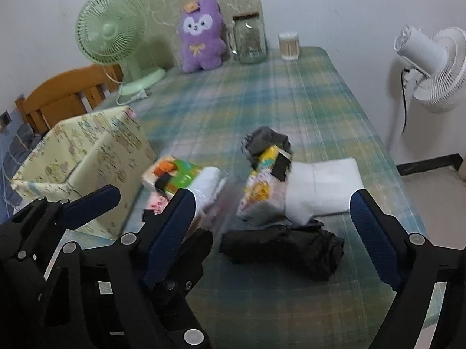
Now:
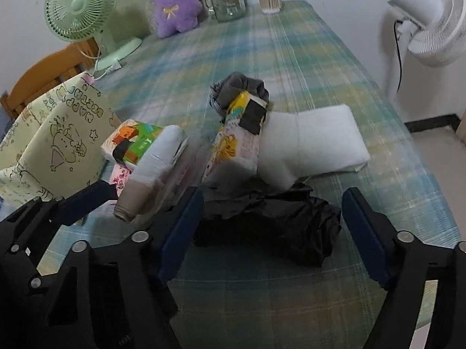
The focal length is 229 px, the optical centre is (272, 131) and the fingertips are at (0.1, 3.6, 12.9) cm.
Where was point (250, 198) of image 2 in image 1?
[279, 229]
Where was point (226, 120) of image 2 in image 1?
[259, 168]
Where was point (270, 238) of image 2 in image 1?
[290, 259]
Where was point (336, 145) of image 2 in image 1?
[343, 191]
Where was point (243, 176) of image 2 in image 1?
[272, 213]
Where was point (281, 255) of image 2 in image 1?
[298, 272]
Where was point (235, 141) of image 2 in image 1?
[268, 186]
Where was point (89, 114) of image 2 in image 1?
[129, 145]
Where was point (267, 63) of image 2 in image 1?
[287, 114]
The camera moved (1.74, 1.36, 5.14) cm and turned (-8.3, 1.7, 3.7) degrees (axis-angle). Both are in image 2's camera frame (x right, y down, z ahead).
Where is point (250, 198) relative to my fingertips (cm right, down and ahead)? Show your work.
Same point in image 1: (279, 229)
Lens distortion: small
Corrected for the turn = (279, 229) rotated by (8.3, -1.7, -3.7) degrees = (277, 191)
Shift in x = 277 − 250 = 27 px
Pixels from centre = 277 − 272 = 5 px
Depth = (focal length × move right − pixels from centre × move ahead) ÷ shift = (229 × 1.74 − 5 × 5.14) ÷ 27 = (398.46 − 25.7) ÷ 27 = 372.76 ÷ 27 = 13.8 cm
Right of the camera ≈ -1.3 cm
Down from the camera ≈ 4.2 cm
Offset = (right, down, depth) − fingertips = (-1.3, 4.2, 13.8) − (0.1, 3.6, 12.9) = (-1.4, 0.6, 0.9) cm
Between the fingers? maybe
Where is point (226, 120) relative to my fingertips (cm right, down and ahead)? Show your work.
Same point in image 1: (259, 168)
Lens distortion: small
Corrected for the turn = (259, 168) rotated by (8.3, -1.7, -3.7) degrees = (254, 136)
Shift in x = 254 − 226 = 28 px
Pixels from centre = 254 − 272 = -18 px
Depth = (focal length × move right − pixels from centre × move ahead) ÷ shift = (229 × 1.74 − (-18) × 5.14) ÷ 28 = (398.46 − (-92.52)) ÷ 28 = 490.98 ÷ 28 = 17.5 cm
Right of the camera = (x − centre x) × depth ÷ focal length = (226 − 272) × 17.5 ÷ 229 = -3.5 cm
Down from the camera = (y − centre y) × depth ÷ focal length = (120 − 131) × 17.5 ÷ 229 = -0.8 cm
Offset = (right, down, depth) − fingertips = (-3.5, -0.8, 17.5) − (0.1, 3.6, 12.9) = (-3.6, -4.4, 4.6) cm
Between the fingers? no
